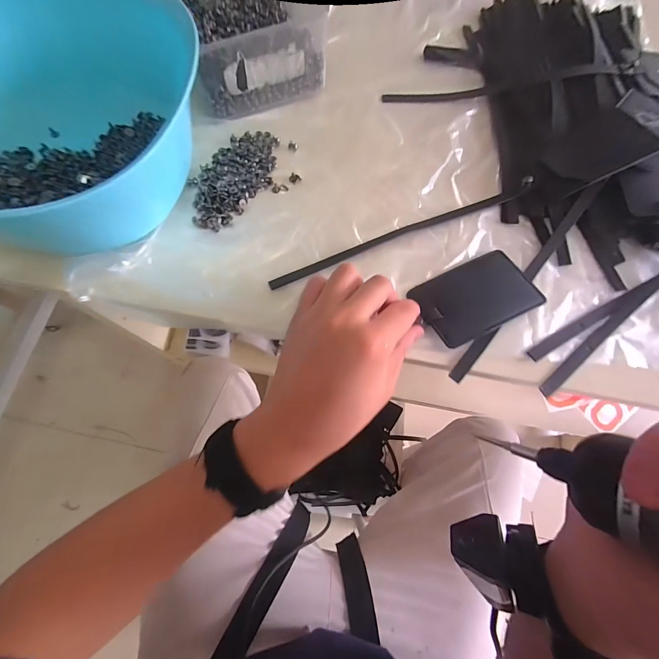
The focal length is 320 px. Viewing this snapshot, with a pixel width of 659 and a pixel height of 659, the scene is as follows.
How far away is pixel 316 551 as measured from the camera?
414mm

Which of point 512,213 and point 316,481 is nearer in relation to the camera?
point 512,213

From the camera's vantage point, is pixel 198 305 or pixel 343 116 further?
pixel 343 116

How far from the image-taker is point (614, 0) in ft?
1.248

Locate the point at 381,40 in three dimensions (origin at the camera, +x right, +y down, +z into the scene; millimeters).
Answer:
(60, -332, 368)

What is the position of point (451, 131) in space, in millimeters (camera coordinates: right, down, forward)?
(123, -199, 322)

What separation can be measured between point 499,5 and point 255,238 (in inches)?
16.59

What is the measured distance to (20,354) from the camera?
804 mm

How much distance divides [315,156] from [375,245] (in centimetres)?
11.1

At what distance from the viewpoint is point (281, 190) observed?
0.965 ft

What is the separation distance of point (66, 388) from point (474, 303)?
1135 mm

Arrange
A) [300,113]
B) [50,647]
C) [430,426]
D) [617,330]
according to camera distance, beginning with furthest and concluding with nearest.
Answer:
[430,426], [300,113], [617,330], [50,647]

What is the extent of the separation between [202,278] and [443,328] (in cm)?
19.3

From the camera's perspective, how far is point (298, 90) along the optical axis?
312 millimetres

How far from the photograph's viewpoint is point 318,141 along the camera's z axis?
12.35 inches

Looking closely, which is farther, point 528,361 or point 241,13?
point 241,13

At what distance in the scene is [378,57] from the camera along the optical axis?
35.6 centimetres

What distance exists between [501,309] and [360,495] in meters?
0.582

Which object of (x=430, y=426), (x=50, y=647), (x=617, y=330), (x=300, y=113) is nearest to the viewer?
(x=50, y=647)

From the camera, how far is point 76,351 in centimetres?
94.8

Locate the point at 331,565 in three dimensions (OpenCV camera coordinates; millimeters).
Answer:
(2, 297, 402)

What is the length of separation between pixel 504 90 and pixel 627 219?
18.4 cm

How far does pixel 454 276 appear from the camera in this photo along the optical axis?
274 mm
